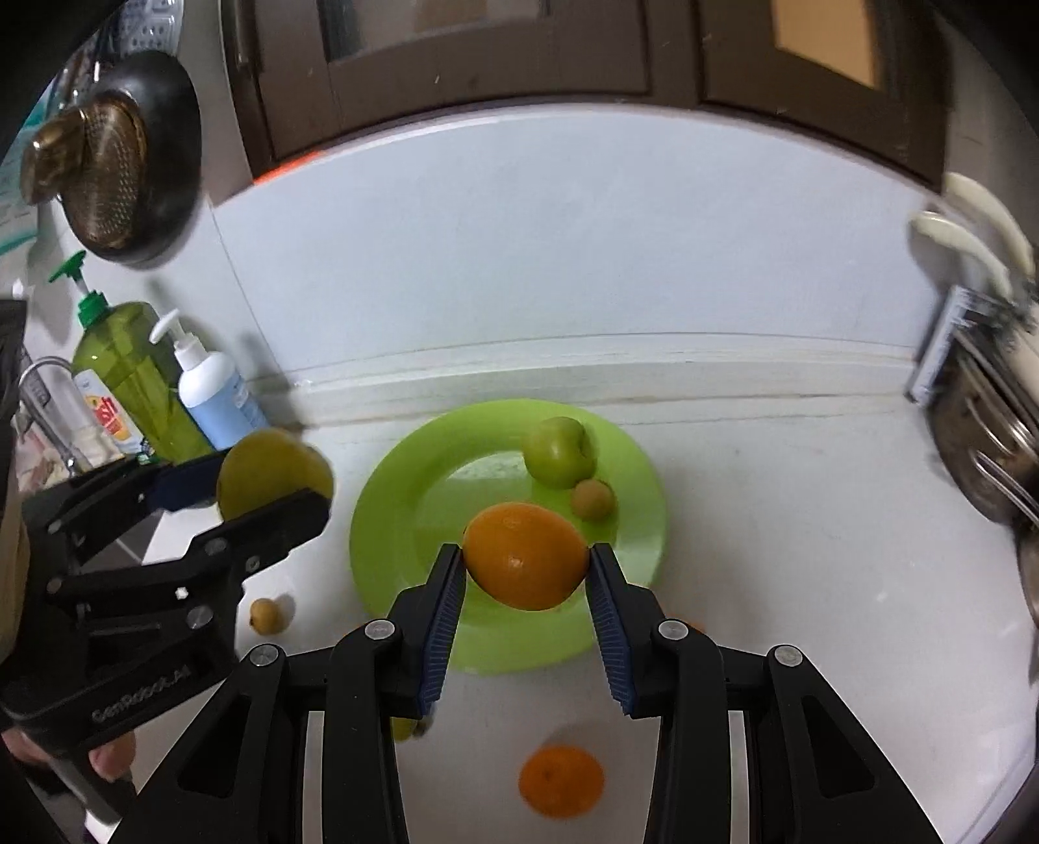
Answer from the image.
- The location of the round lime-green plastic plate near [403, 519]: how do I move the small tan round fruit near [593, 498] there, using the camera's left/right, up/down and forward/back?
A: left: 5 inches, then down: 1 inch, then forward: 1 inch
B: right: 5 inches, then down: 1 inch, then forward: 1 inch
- A
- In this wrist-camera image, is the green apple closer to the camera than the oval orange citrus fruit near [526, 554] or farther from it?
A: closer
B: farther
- B
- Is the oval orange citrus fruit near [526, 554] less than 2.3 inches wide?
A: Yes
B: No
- A
